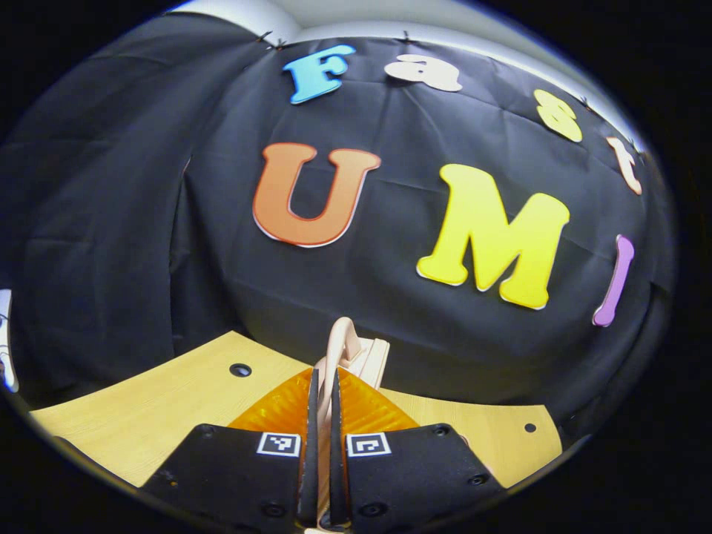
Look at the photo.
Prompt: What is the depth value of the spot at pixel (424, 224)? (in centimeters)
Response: 47.0 cm.

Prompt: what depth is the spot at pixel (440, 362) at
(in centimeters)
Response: 48.1 cm.

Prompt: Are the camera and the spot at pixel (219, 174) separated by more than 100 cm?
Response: No.

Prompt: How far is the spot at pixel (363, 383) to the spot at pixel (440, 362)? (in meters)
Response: 0.447 m.

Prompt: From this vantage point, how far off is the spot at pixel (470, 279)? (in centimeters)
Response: 45.2 cm.

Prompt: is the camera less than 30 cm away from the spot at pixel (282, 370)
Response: No.

